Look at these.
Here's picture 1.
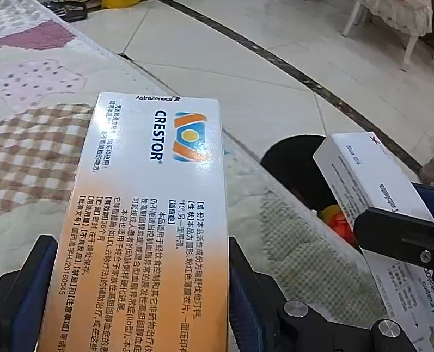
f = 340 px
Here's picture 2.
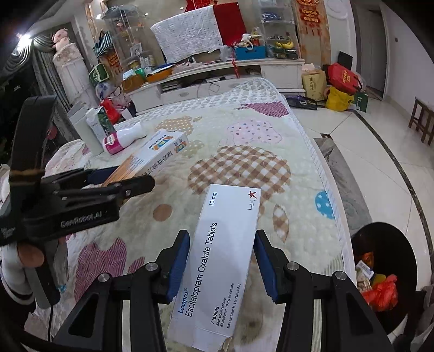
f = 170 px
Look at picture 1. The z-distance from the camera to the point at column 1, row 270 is 6.2 inches.
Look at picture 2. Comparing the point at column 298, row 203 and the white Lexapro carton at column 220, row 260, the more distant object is the point at column 298, row 203.
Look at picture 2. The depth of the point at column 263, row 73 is 48.9 inches.
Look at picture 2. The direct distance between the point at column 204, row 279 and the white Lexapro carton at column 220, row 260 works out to 0.7 inches.
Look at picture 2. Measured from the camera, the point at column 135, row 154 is 7.4 inches away.
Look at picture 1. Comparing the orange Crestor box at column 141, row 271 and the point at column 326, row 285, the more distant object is the point at column 326, row 285.
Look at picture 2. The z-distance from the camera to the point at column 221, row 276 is 3.8 inches.
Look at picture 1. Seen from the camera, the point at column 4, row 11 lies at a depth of 15.5 inches.
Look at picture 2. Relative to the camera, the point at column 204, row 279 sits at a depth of 3.8 inches.
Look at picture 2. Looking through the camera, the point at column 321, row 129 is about 42.0 inches away.
